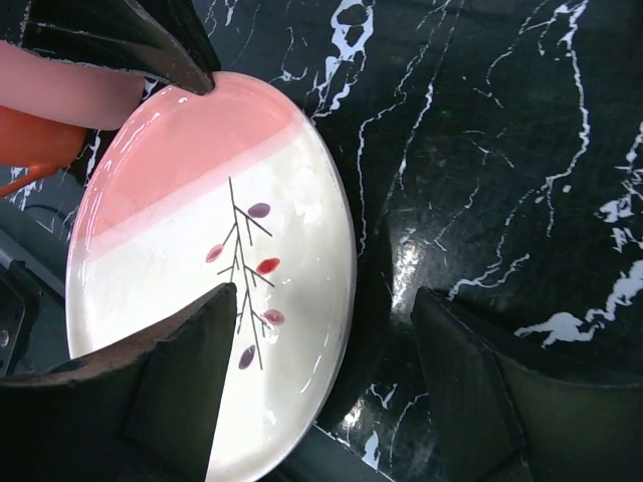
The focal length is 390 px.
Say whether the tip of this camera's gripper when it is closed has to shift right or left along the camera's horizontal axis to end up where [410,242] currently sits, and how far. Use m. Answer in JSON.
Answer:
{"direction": "right", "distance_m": 0.036}

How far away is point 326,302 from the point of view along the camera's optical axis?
0.160m

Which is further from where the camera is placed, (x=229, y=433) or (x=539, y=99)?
(x=229, y=433)

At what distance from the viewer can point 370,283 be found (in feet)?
0.540

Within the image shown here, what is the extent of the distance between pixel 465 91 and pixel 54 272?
1.048ft

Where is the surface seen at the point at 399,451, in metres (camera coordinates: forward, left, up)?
(0.149, -0.028, -0.079)

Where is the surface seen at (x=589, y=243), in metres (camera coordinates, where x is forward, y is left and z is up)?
(0.126, -0.086, 0.001)

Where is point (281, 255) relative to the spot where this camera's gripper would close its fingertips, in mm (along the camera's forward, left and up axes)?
(25, 18, 15)

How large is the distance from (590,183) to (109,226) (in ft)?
0.816

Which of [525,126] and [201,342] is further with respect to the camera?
[525,126]

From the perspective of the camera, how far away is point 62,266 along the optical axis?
301 millimetres

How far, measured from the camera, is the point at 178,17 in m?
0.167

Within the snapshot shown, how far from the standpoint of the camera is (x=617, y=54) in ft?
0.424

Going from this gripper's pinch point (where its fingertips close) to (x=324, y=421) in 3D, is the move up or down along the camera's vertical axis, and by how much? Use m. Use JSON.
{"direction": "down", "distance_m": 0.056}

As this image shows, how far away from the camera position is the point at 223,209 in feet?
0.640

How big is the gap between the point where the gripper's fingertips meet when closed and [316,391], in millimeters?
40

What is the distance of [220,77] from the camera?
0.636 ft

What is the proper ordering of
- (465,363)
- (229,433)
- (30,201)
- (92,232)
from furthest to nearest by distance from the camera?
(30,201), (92,232), (229,433), (465,363)

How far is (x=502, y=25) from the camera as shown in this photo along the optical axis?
0.150 metres

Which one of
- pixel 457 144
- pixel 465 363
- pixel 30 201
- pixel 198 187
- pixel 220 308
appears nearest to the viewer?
pixel 465 363

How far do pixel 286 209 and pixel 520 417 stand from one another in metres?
0.127

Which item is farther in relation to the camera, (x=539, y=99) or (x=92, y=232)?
(x=92, y=232)

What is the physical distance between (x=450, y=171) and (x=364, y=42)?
0.255 ft

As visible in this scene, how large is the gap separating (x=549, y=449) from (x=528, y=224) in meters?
0.093

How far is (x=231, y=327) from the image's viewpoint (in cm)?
14.4

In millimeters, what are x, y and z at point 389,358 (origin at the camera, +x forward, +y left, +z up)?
(156, -25, -45)
